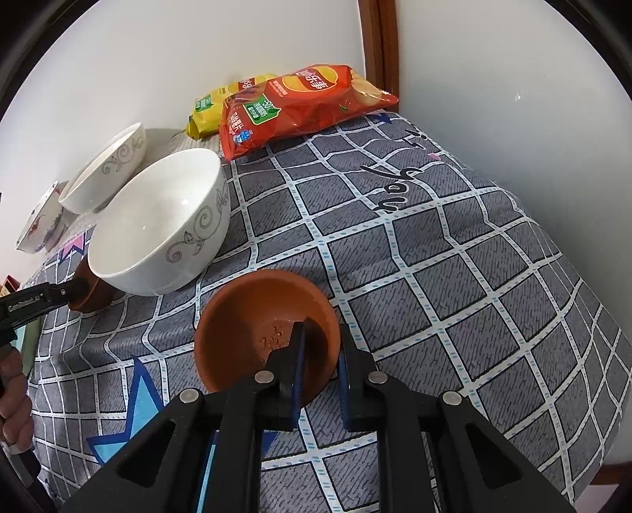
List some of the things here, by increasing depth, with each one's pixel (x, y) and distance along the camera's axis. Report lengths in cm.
- white bowl: [164, 227], 17.1 cm
- red chip bag: [314, 98], 20.3 cm
- yellow chip bag: [205, 118], 26.3 cm

